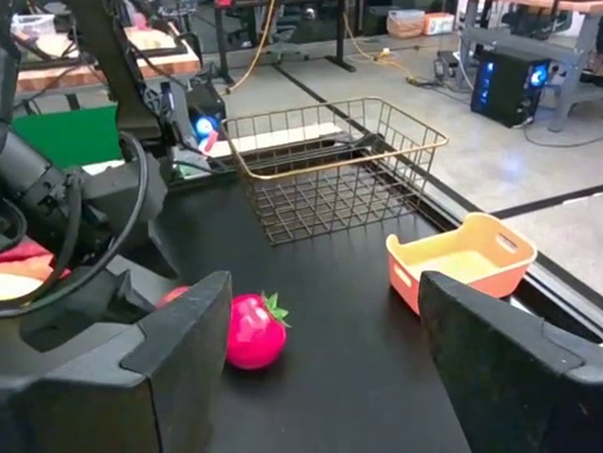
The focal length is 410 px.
- Point x=249, y=225 is how far from the camera? Roughly is fine. Say it as you would aloud.
- Sixty-one centimetres.
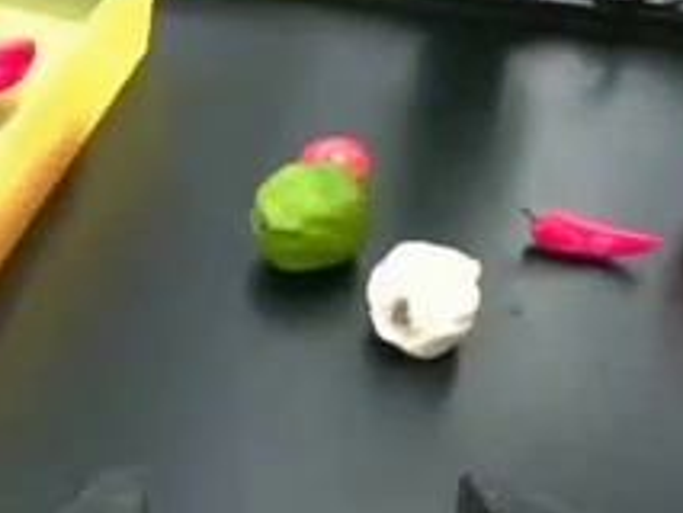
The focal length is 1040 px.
- Point x=62, y=139 is how far from the camera? Roughly is fine. Say it as you would aloud.
- Forty-eight centimetres.
